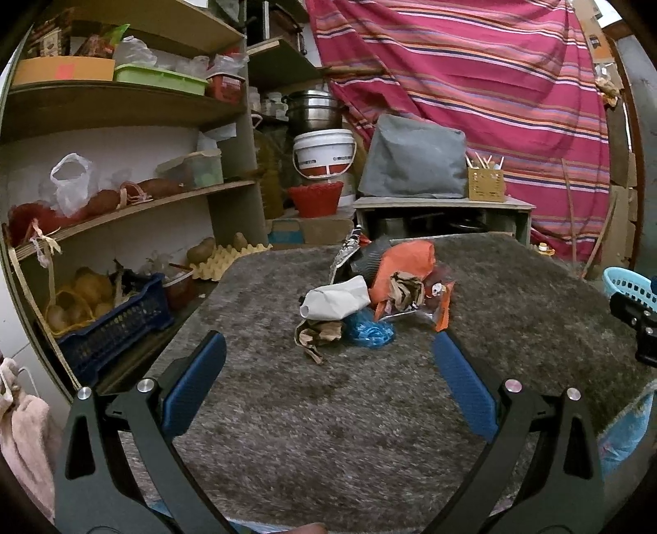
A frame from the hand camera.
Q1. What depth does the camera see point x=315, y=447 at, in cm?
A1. 16.5 cm

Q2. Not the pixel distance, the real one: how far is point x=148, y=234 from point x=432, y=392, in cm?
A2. 88.7 cm

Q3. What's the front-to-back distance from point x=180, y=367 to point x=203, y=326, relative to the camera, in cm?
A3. 27.4 cm

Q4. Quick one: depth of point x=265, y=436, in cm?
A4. 17.7 cm

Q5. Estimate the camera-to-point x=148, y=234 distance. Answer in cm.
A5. 69.5 cm

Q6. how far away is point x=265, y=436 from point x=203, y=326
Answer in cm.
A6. 22.8 cm

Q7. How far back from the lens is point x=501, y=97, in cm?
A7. 90.9 cm

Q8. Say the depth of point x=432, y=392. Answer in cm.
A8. 20.1 cm

